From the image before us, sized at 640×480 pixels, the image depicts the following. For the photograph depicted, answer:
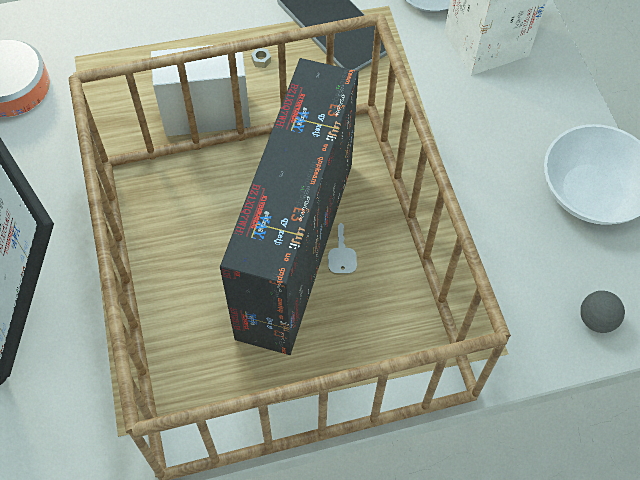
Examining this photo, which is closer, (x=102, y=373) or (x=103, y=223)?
(x=103, y=223)

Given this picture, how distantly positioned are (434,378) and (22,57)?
56.3cm

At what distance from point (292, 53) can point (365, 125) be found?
127 millimetres

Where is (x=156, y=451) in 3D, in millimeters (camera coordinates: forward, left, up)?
(761, 142, -184)

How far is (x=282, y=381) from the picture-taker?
806mm

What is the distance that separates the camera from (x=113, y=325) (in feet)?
2.196

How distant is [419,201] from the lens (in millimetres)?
898

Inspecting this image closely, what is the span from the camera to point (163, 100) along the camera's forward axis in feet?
2.885

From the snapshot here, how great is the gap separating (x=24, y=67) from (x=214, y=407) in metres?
0.486

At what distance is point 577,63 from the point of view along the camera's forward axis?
0.987 metres

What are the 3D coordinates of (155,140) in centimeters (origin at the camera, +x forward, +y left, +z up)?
(93.1, 17.5, 10.6)

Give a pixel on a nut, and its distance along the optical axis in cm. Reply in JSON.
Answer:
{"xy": [261, 62], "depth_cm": 97.1}

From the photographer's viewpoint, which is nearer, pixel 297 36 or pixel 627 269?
pixel 297 36

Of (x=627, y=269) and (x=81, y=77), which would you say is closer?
(x=81, y=77)

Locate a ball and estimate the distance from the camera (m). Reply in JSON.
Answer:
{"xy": [602, 311], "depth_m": 0.801}

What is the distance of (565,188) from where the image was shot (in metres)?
0.903

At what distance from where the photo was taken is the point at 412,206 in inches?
33.63

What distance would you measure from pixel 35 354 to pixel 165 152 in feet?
0.799

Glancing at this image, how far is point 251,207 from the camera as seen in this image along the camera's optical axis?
713 mm
